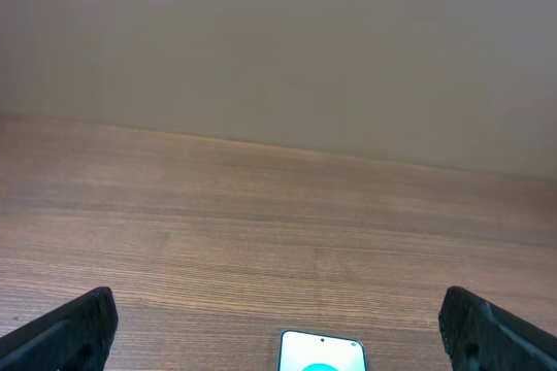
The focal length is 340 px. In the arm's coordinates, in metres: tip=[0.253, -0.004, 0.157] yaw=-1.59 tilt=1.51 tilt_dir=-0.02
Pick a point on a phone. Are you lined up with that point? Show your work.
Phone: pixel (314, 351)
Where the gripper would land if it went straight down: below the picture
Offset right in the picture ≈ 0.051 m
Offset up in the picture ≈ 0.099 m
Picture right, in the arm's axes = (cos(yaw), sin(yaw)) = (cos(-1.59), sin(-1.59)) = (-0.019, -1.000)
Picture up, in the arm's axes = (-sin(yaw), cos(yaw)) = (1.000, -0.019)
Move = offset right * picture right + offset up * picture up = 0.051 * (-0.019, -1.000) + 0.099 * (1.000, -0.019) = (0.098, -0.053) m
Goal = tip + move = (0.253, -0.004) + (0.098, -0.053) = (0.351, -0.057) m
Length of the move = sqrt(0.098^2 + (-0.053)^2) = 0.111 m
Lined up (within 0.02 m)? 0.111 >= 0.02, so no
